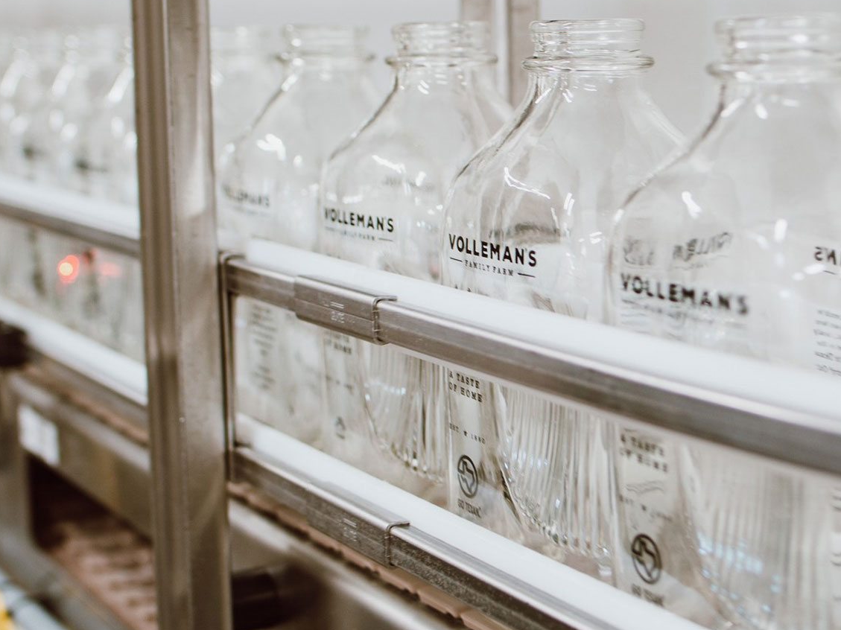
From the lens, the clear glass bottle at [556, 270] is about 0.606 m away.
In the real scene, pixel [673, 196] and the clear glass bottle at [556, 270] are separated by 0.068 m, point to point.
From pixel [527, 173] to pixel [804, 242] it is 0.134 m.
